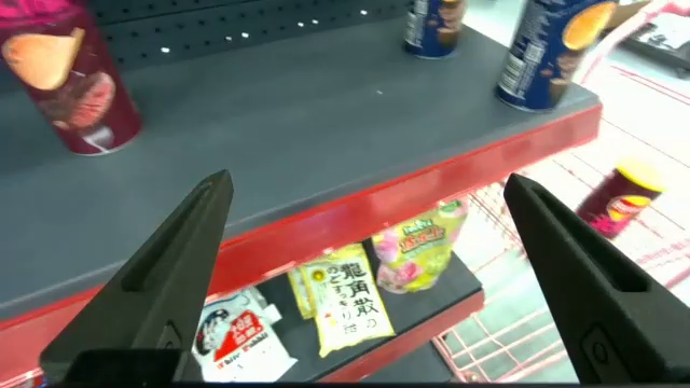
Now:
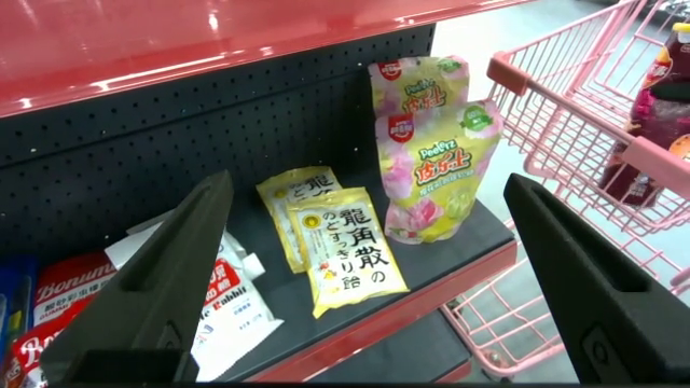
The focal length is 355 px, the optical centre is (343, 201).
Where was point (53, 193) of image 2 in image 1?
hidden
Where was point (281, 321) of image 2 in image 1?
[296, 360]
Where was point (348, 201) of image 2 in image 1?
[348, 256]
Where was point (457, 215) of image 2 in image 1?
[435, 271]
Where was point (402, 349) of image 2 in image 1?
[394, 371]
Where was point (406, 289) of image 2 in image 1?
[393, 333]
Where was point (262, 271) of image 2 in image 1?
[279, 317]
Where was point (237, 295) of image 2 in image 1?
[261, 340]
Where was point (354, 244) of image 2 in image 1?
[352, 295]
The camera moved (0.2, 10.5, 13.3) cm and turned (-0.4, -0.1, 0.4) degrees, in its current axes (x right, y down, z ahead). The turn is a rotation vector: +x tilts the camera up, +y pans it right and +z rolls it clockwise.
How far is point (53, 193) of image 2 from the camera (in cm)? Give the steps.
In image 1: hidden, so can't triangulate
Depth by eye ~ 46.8 cm
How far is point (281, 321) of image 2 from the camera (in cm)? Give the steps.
In image 1: (296, 360)
Lens distortion: small
With the camera's turn undone = (296, 360) rotated by (0.4, 0.1, -0.4) degrees = (298, 357)
Disparity in y = 357 - 321 = 36 px
Pixels from centre = 357 - 201 = 156 px
Depth = (focal length * move down - pixels from centre * move ahead) / disparity = (355 * 10.5 - 156 * 13.3) / 36 = (3727.5 - 2074.8) / 36 = 1652.7 / 36 = 45.9 cm
